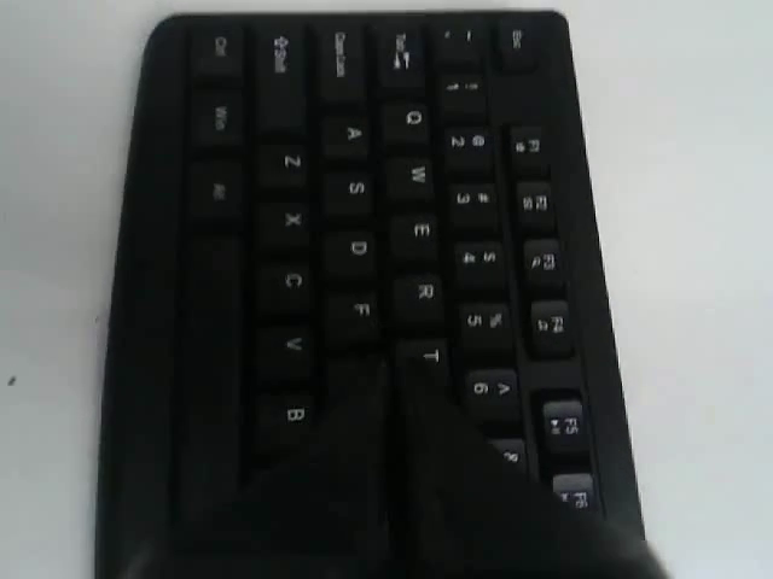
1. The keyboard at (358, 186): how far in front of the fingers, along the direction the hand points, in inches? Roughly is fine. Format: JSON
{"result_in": 3}
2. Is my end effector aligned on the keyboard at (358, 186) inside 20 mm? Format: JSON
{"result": false}
